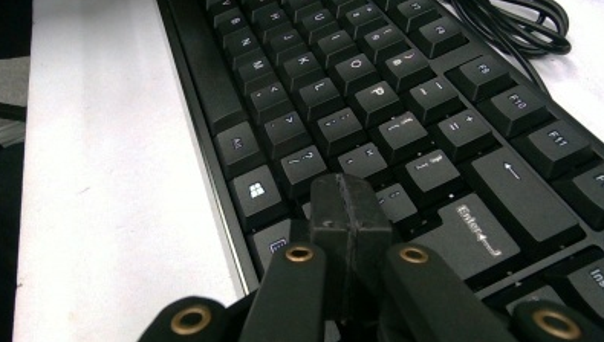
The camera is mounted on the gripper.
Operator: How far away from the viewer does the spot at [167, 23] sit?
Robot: 19.1 cm.
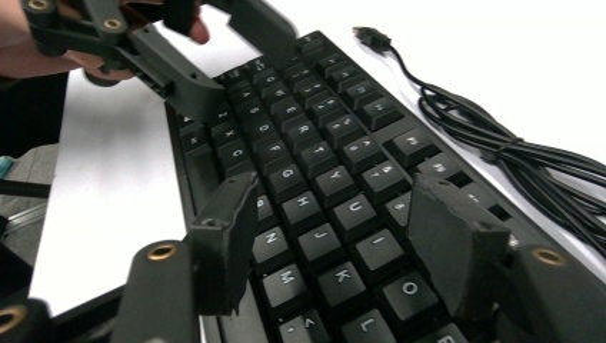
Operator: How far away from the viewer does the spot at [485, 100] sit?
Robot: 18.2 cm.
